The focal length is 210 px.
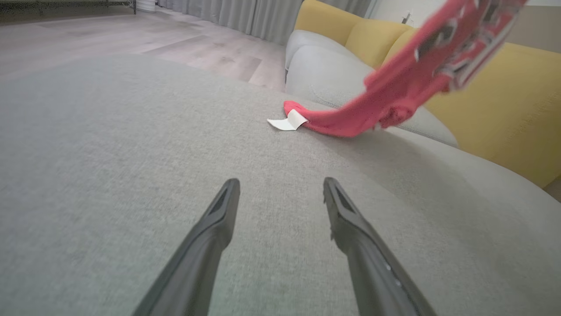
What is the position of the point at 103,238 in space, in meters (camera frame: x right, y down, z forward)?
(-0.113, 0.045, 0.131)

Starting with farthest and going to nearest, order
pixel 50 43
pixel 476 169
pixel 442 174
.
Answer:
pixel 50 43 > pixel 476 169 > pixel 442 174

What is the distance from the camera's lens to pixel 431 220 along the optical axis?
22.5 cm

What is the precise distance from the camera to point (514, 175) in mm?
478

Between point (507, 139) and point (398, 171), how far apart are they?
63.6 centimetres

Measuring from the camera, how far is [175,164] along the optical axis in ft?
0.617

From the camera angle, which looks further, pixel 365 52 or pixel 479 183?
pixel 365 52

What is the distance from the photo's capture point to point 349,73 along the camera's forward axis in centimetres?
87.9

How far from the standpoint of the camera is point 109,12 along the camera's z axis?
199.6 cm

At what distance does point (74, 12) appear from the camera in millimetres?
1722

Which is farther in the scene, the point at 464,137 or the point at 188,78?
the point at 464,137

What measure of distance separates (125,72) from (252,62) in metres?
1.910

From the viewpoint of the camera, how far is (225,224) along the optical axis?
0.080 m

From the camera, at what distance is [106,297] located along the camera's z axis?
11.2 centimetres

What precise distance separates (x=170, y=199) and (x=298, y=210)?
4.06 inches

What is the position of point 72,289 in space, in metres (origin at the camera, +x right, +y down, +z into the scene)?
(-0.114, 0.066, 0.110)

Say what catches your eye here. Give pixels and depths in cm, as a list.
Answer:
- pale grey seat (324, 74): 78.2 cm

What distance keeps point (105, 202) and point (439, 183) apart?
0.368 meters
